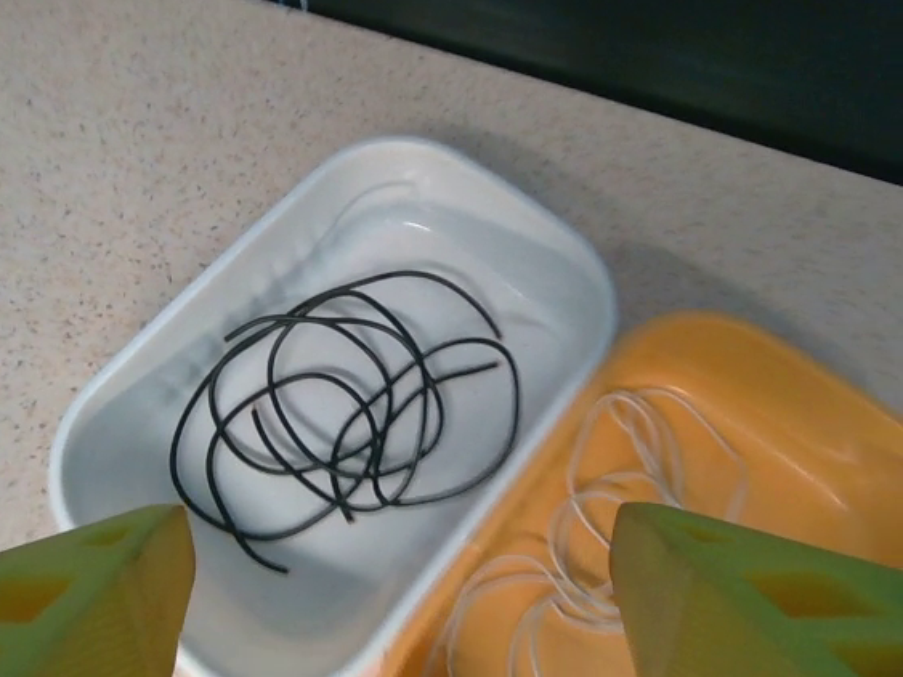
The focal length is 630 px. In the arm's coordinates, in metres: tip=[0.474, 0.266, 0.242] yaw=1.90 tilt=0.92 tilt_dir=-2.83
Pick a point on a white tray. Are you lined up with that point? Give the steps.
White tray: pixel (558, 259)
Going straight down, the gripper lands at: (395, 590)
Offset right in the picture ≈ 0.081 m
Offset up in the picture ≈ 0.145 m
Picture right, in the arm's axes = (cos(yaw), sin(yaw)) = (cos(1.90), sin(1.90)) = (-0.323, 0.946)
Picture up, in the arm's axes = (-sin(yaw), cos(yaw)) = (-0.946, -0.323)
Move = offset right · picture right + offset up · picture up = 0.081 · (-0.323, 0.946) + 0.145 · (-0.946, -0.323) = (-0.163, 0.030) m
Target = tip + move = (0.474, 0.266) + (-0.163, 0.030) = (0.311, 0.296) m
Distance to move = √((-0.163)² + 0.030²) = 0.166 m
Lined up (within 0.02 m)? 0.166 ≥ 0.02, so no
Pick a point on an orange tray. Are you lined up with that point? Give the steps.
Orange tray: pixel (775, 379)
Going straight down, the gripper lands at: (395, 590)
Offset right in the picture ≈ 0.173 m
Offset up in the picture ≈ 0.083 m
Picture right, in the arm's axes = (cos(yaw), sin(yaw)) = (cos(1.90), sin(1.90)) = (-0.323, 0.946)
Picture up, in the arm's axes = (-sin(yaw), cos(yaw)) = (-0.946, -0.323)
Move = offset right · picture right + offset up · picture up = 0.173 · (-0.323, 0.946) + 0.083 · (-0.946, -0.323) = (-0.134, 0.137) m
Target = tip + move = (0.474, 0.266) + (-0.134, 0.137) = (0.340, 0.403) m
Distance to move = √((-0.134)² + 0.137²) = 0.192 m
Lined up (within 0.02 m)? 0.192 ≥ 0.02, so no
